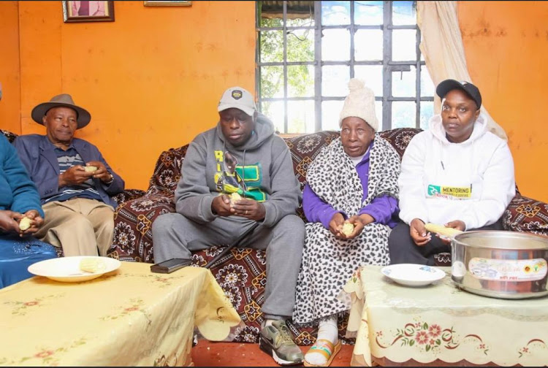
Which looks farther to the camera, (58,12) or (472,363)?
(58,12)

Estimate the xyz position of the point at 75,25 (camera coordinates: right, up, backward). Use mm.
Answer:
(-1616, 1295, -3885)

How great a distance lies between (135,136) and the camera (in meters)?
3.91

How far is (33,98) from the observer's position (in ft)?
12.9

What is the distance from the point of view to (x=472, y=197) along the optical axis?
100 inches

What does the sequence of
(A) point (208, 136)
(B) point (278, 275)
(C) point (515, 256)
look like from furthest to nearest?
(A) point (208, 136), (B) point (278, 275), (C) point (515, 256)

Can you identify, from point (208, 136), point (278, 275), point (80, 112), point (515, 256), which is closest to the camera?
point (515, 256)

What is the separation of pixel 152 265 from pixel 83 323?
23.6 inches

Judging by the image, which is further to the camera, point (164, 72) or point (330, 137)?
point (164, 72)

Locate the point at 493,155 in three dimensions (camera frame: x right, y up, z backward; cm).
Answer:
(116, 15, -253)

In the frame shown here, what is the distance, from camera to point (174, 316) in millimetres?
1467

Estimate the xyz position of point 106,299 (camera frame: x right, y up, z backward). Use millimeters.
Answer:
(-478, -330, -1360)

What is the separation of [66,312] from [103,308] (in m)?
0.09

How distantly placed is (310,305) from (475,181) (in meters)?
1.10

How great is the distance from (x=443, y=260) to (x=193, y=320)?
1375 mm

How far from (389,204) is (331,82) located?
1668 mm

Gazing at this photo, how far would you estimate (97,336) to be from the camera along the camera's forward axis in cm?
108

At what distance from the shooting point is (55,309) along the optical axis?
1.29m

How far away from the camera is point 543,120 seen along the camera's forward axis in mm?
3641

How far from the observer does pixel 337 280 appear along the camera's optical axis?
2.35m

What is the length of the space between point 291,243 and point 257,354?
0.57m

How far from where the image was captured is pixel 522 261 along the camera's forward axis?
1.35m

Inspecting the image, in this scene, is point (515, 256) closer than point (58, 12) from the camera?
Yes
